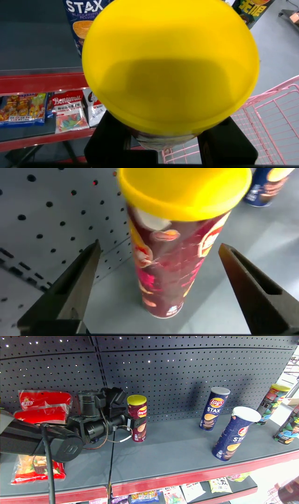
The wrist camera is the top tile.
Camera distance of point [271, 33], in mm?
2228
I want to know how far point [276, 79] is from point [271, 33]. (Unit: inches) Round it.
33
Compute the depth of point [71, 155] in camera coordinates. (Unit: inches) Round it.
37
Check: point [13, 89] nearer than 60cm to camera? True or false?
True.
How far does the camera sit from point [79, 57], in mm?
326
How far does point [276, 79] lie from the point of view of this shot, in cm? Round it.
183
